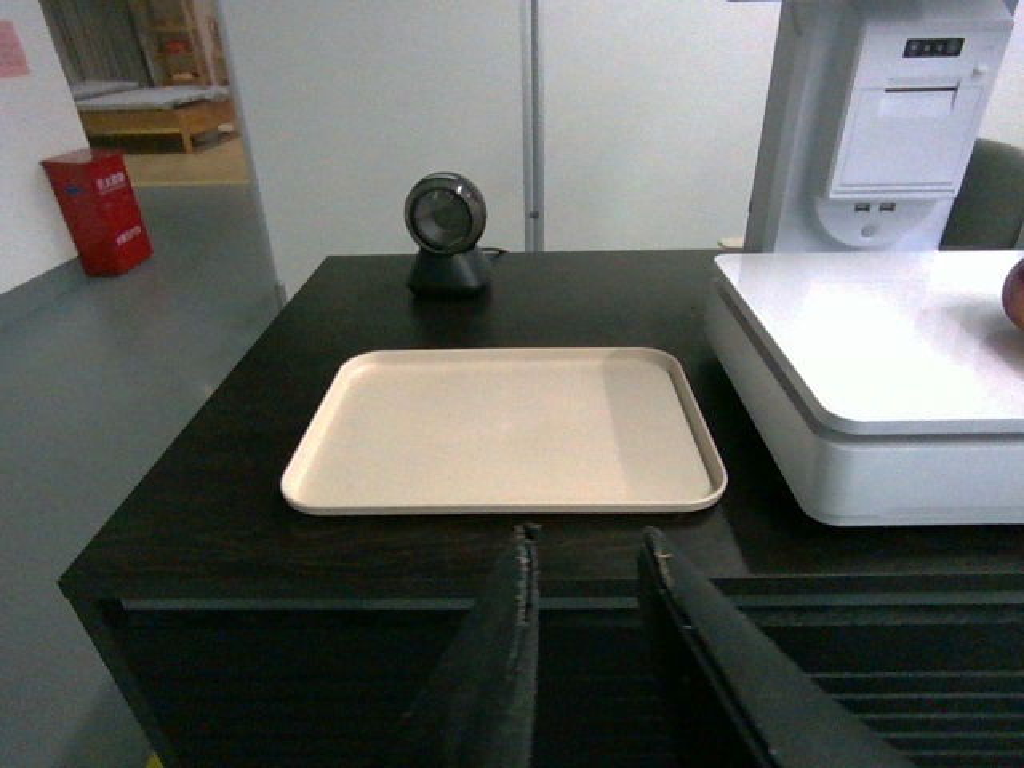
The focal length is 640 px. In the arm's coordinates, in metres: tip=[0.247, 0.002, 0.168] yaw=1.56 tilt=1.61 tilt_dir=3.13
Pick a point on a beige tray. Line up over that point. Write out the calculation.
Beige tray: at (504, 429)
Spot straight below the gripper: below the picture
Error right in the picture ≈ -0.024 m
Error up in the picture ≈ 0.358 m
Picture right, in the arm's axes = (cos(yaw), sin(yaw)) = (cos(1.56), sin(1.56)) = (0.011, 1.000)
Picture up, in the arm's axes = (-sin(yaw), cos(yaw)) = (-1.000, 0.011)
Move = error right × picture right + error up × picture up = -0.024 × (0.011, 1.000) + 0.358 × (-1.000, 0.011) = (-0.358, -0.020) m
Target = tip + move = (0.247, 0.002) + (-0.358, -0.020) = (-0.111, -0.018) m
Length of the move = √((-0.358)² + (-0.020)²) = 0.359 m
Already lined up (within 0.02 m)? 0.359 ≥ 0.02, so no
